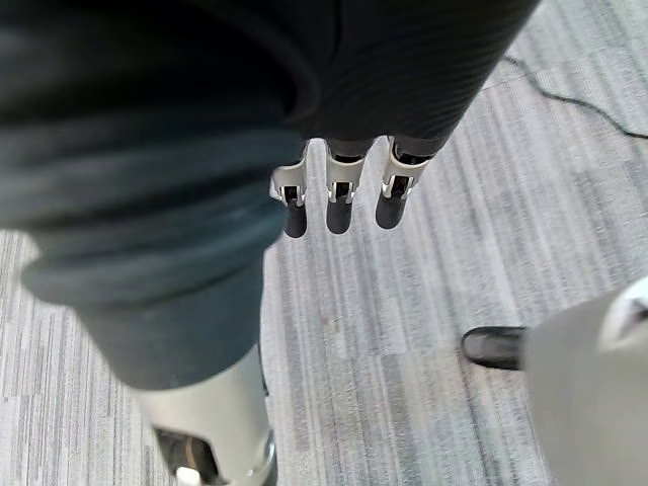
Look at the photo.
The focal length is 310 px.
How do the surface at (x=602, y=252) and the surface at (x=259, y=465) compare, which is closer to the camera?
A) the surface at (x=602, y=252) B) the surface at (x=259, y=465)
B) the surface at (x=259, y=465)
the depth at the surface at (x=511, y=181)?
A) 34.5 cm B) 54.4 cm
B) 54.4 cm
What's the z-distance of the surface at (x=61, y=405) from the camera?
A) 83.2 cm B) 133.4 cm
A) 83.2 cm
